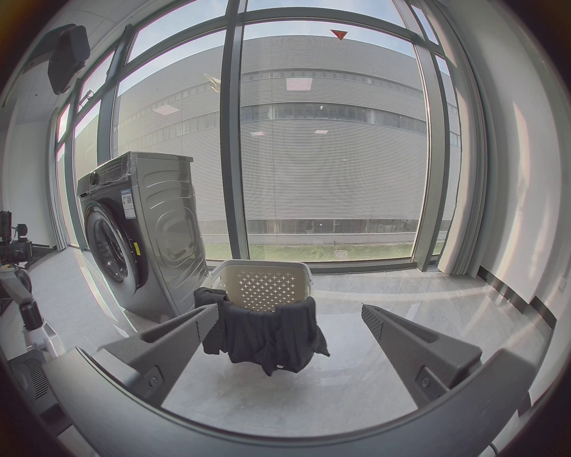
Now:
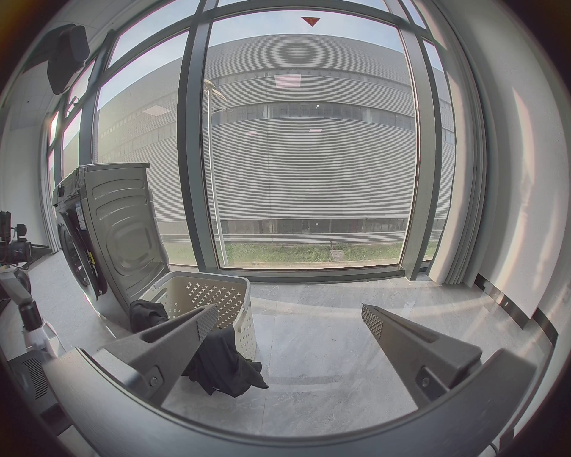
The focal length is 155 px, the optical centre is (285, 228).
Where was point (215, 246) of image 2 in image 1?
[246, 241]
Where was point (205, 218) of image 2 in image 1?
[241, 213]
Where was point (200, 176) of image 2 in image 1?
[238, 173]
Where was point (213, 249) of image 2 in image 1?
[246, 244]
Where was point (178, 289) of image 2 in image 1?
[230, 277]
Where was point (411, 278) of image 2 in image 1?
[423, 270]
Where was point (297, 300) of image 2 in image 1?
[328, 288]
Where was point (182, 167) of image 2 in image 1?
[224, 164]
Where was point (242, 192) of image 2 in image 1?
[278, 190]
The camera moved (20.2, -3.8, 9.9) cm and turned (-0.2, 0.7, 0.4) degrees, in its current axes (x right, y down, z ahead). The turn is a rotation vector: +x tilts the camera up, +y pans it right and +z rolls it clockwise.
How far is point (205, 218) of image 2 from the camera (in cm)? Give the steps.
In image 1: (241, 213)
Lens distortion: too large to triangulate
Depth by eye ≈ 93.2 cm
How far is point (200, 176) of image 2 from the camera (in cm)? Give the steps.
In image 1: (238, 173)
Lens distortion: too large to triangulate
Depth by eye ≈ 85.8 cm
